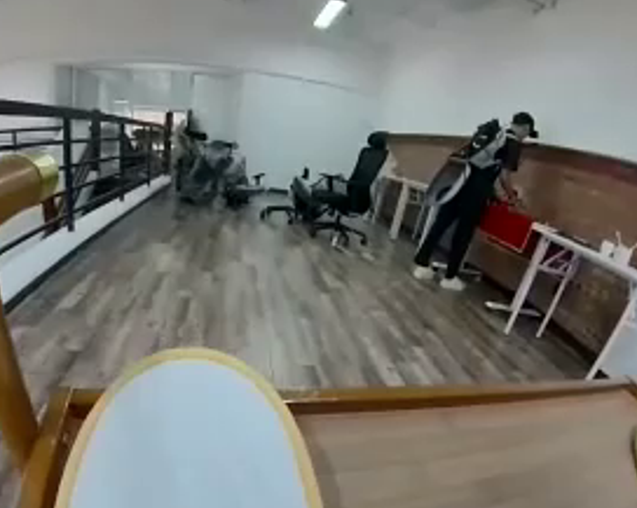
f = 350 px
**Which has the larger depth value, the spot at 29,382 or the spot at 127,338?**
the spot at 127,338

**Which has the larger depth value, the spot at 125,200 or the spot at 572,312?**
the spot at 125,200

**Which has the larger depth value, the spot at 76,354 or the spot at 26,286?**
the spot at 26,286

**How far is the spot at 326,354 from where the picture was taken in meters?**
1.58 m

**How far apart, point to point, are the spot at 572,312 and the spot at 76,354 in meters?**
3.25 m

